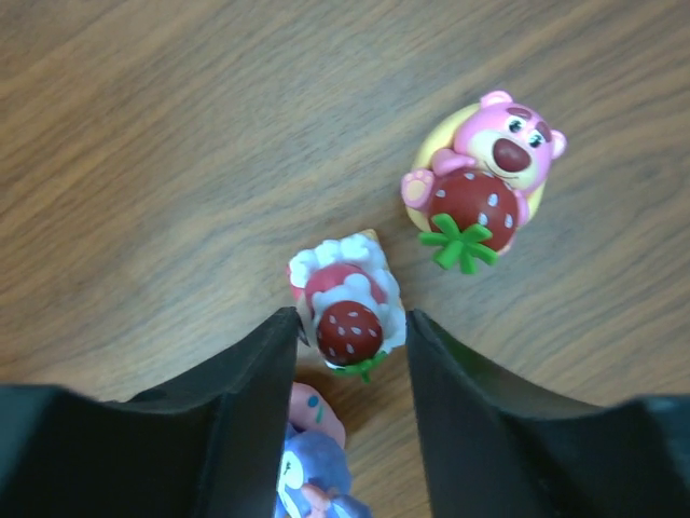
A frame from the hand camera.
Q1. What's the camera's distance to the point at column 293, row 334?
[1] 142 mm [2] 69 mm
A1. [1]

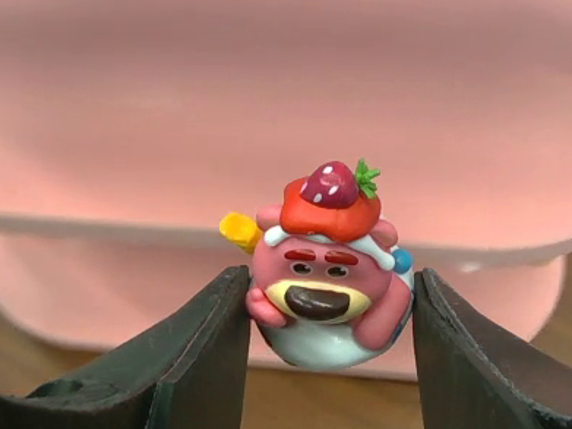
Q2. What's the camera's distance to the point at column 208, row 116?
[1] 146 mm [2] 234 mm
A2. [2]

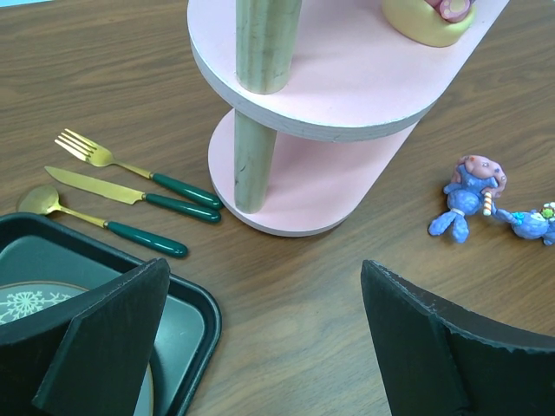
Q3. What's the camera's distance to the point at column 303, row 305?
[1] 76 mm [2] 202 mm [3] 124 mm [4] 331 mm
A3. [4]

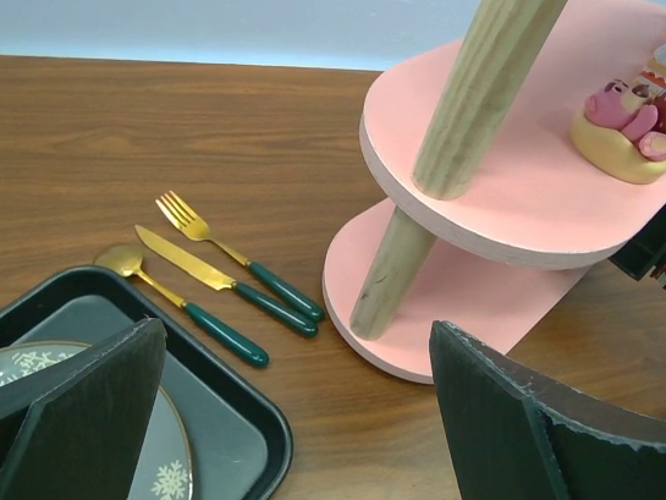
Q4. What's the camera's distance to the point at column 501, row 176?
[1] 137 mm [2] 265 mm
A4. [2]

